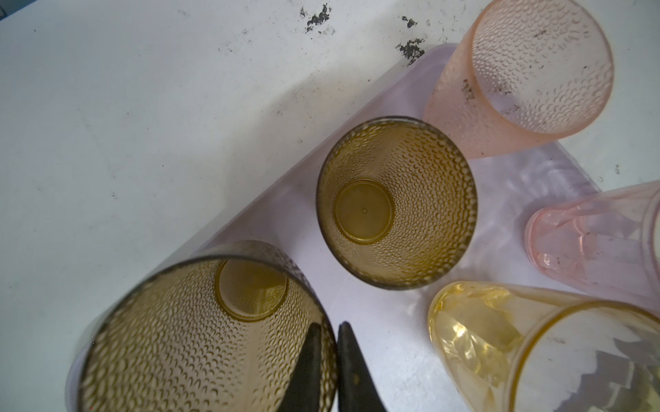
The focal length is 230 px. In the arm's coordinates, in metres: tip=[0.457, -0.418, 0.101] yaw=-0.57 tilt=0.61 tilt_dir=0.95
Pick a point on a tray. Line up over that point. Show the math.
Tray: at (526, 181)
Going straight down, the gripper lands at: (322, 289)
Error right in the picture ≈ 0.166 m
Error up in the picture ≈ 0.078 m
Picture right, in the arm's axes = (cos(yaw), sin(yaw)) = (cos(-0.57), sin(-0.57)) = (0.842, -0.540)
Picture up, in the arm's axes = (-sin(yaw), cos(yaw)) = (0.540, 0.842)
Move = error right × picture right + error up × picture up = 0.166 × (0.842, -0.540) + 0.078 × (0.540, 0.842) = (0.182, -0.024) m
Goal = tip + move = (0.457, -0.418) + (0.182, -0.024) = (0.639, -0.442) m
Length of the move = √(0.182² + (-0.024)²) = 0.184 m
Lined up to begin with (within 0.02 m)? 0.184 ≥ 0.02, so no
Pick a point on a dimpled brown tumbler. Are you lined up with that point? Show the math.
Dimpled brown tumbler: at (397, 191)
Going straight down, the gripper lands at: (322, 289)
Error right in the picture ≈ 0.054 m
Error up in the picture ≈ 0.067 m
Picture right, in the arm's axes = (cos(yaw), sin(yaw)) = (cos(-0.57), sin(-0.57)) = (0.842, -0.540)
Picture up, in the arm's axes = (-sin(yaw), cos(yaw)) = (0.540, 0.842)
Move = error right × picture right + error up × picture up = 0.054 × (0.842, -0.540) + 0.067 × (0.540, 0.842) = (0.082, 0.027) m
Goal = tip + move = (0.457, -0.418) + (0.082, 0.027) = (0.539, -0.391) m
Length of the move = √(0.082² + 0.027²) = 0.086 m
Lined up (within 0.02 m)? 0.086 ≥ 0.02, so no
